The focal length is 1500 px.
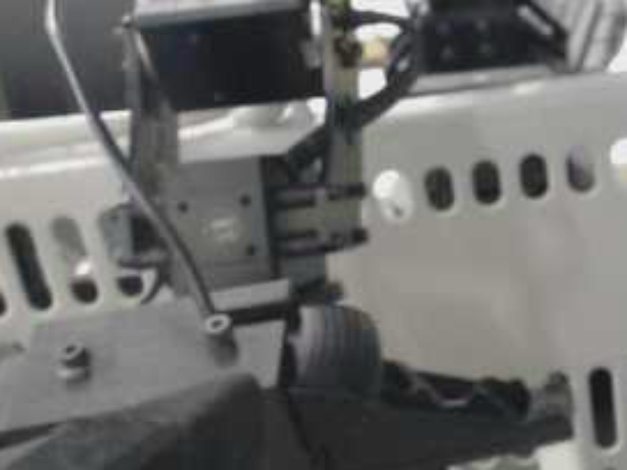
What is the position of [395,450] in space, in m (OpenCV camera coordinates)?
(0.016, 0.044, 0.302)

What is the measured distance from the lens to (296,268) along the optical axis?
1.119 ft

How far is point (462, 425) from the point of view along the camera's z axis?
0.305 m

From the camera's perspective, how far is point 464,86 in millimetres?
470

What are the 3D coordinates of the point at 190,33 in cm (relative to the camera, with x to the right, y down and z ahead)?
(-2.8, -4.6, 35.0)

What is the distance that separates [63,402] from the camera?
0.956ft

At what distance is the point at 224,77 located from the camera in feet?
1.169

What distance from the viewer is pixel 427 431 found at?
303 mm

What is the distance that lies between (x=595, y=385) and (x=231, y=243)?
7.73 inches

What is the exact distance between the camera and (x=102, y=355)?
11.70 inches

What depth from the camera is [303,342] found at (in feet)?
0.987

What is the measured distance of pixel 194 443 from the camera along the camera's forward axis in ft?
0.473

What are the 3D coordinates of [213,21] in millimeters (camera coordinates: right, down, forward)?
(-22, -48, 348)
